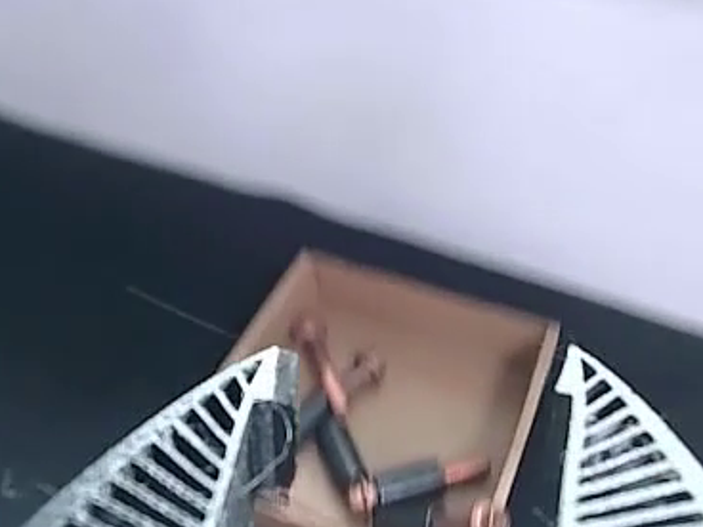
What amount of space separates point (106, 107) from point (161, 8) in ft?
0.36

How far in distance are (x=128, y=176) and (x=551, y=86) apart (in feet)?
1.08

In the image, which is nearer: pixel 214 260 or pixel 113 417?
pixel 113 417

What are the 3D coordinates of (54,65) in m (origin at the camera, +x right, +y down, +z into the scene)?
(-0.205, -0.137, 0.601)

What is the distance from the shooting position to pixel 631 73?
418mm

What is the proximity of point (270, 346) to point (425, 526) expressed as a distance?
0.15 metres

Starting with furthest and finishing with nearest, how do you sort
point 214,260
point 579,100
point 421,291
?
point 214,260, point 421,291, point 579,100

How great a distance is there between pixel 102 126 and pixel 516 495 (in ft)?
1.26

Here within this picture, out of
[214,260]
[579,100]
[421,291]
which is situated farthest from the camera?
[214,260]

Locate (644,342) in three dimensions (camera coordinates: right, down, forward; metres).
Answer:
(0.175, 0.047, 0.511)

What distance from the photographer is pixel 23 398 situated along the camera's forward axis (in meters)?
0.50

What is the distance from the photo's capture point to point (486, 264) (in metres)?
0.55

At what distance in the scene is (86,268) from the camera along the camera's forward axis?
56.7 centimetres

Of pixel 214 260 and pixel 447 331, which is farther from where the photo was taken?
pixel 214 260

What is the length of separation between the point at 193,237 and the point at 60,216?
98 mm

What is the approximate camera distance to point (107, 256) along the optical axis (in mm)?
574

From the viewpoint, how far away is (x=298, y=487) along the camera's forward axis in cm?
45.1

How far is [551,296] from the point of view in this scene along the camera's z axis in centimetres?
53.7

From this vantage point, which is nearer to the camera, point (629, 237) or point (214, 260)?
point (629, 237)

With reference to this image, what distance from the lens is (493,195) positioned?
1.657 feet

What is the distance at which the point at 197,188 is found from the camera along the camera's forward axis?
2.045 ft

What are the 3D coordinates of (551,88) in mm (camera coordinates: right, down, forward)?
(103, -90, 442)

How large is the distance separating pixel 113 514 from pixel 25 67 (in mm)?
583
